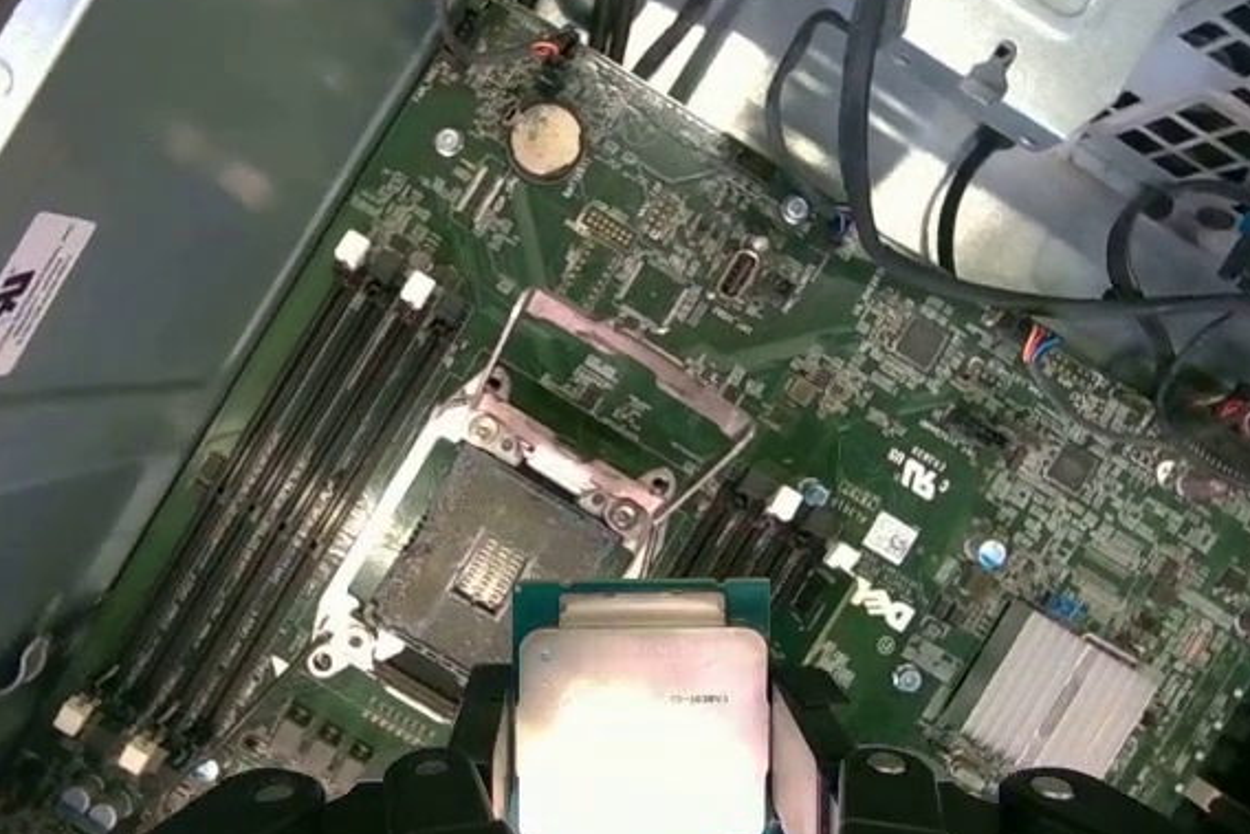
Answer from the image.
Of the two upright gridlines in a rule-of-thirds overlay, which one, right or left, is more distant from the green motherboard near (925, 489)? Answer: Left
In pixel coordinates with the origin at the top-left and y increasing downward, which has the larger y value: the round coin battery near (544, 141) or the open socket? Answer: The open socket
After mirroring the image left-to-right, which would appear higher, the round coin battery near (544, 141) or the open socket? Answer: The round coin battery
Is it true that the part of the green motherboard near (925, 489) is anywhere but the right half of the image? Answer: No
